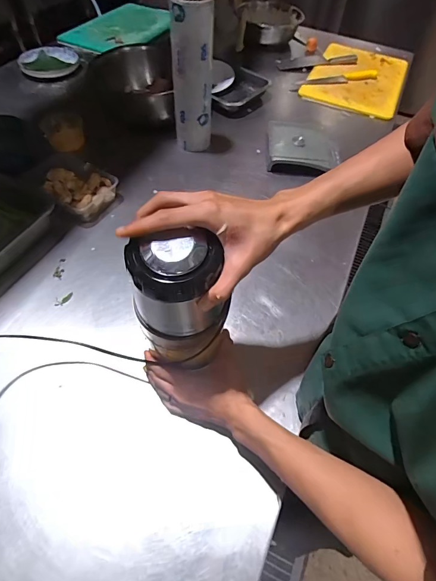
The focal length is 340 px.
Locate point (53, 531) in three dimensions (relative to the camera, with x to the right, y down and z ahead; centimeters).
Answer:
(-19.7, 28.8, 43.3)

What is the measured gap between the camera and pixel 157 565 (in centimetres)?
41.8

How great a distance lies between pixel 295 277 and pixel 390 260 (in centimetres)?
38.4

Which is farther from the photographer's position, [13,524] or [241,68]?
[241,68]

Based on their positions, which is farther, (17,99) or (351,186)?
(17,99)

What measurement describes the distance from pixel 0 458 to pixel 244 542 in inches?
13.34

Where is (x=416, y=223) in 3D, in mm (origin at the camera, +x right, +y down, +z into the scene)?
(149, -51, 248)

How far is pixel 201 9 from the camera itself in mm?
624

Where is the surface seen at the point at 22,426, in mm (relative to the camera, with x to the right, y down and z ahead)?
(-275, 190, 504)

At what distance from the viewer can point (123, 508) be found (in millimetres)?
451

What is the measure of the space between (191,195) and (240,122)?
781 millimetres

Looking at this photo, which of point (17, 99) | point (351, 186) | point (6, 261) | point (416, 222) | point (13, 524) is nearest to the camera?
point (416, 222)

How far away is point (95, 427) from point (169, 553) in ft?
0.608

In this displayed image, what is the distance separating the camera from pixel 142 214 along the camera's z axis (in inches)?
13.83

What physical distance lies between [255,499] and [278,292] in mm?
330

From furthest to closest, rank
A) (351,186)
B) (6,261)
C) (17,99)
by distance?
(17,99) → (6,261) → (351,186)

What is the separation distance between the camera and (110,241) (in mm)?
697

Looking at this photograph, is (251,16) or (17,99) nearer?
(17,99)

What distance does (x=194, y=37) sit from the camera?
2.197ft

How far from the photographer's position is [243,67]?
109.4 centimetres

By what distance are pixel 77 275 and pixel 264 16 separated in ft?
4.210

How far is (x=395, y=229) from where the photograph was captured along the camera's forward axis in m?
0.260

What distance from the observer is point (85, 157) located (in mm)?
826
